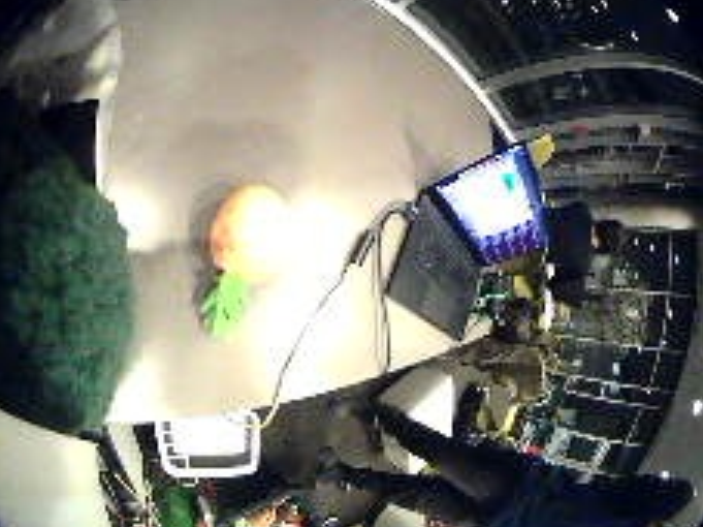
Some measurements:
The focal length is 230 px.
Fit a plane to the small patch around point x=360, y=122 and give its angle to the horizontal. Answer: around 0 deg
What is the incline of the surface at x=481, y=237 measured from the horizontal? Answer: around 71 deg
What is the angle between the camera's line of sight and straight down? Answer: around 37 deg
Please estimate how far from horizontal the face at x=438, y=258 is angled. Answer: around 1 deg
